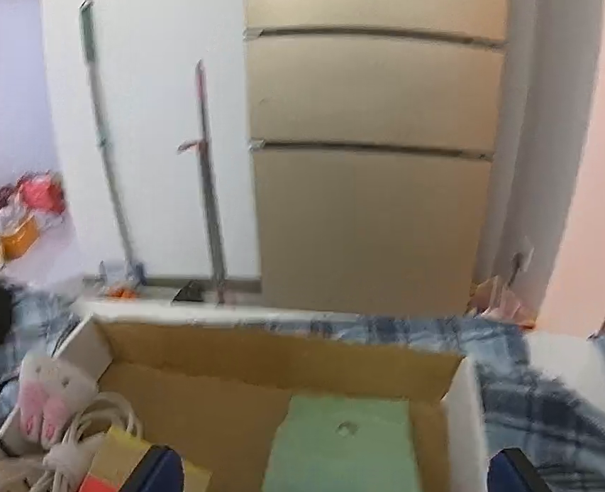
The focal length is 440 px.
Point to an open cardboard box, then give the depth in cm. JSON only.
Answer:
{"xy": [465, 427], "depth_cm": 19.3}

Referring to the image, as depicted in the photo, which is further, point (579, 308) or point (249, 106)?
point (579, 308)

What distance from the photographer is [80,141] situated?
4.925ft

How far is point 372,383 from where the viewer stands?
242 mm

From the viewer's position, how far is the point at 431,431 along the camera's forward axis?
22.3 centimetres

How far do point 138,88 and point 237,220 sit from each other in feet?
2.008

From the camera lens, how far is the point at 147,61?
1.344 meters

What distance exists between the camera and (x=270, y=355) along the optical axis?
250 millimetres

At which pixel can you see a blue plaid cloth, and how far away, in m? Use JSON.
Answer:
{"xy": [603, 427], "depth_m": 0.174}

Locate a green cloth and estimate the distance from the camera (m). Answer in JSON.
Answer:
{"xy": [345, 451], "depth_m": 0.191}

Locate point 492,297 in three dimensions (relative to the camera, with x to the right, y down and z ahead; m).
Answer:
(0.577, 0.140, 1.232)

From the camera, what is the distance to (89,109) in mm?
1441

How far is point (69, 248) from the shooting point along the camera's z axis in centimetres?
218.2

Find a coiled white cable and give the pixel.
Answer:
(28,490)

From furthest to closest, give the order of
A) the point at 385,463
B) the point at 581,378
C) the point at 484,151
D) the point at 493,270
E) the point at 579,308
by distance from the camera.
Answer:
the point at 493,270, the point at 579,308, the point at 484,151, the point at 581,378, the point at 385,463

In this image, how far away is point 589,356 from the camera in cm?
28.6

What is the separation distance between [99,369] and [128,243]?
5.043ft

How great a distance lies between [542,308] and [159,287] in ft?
4.698

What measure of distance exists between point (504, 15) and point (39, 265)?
90.30 inches

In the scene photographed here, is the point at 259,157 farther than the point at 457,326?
Yes

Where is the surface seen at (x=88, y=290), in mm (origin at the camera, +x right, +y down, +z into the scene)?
(-937, 155, 1740)

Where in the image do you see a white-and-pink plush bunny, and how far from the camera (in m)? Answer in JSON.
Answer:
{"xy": [49, 402], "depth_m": 0.184}
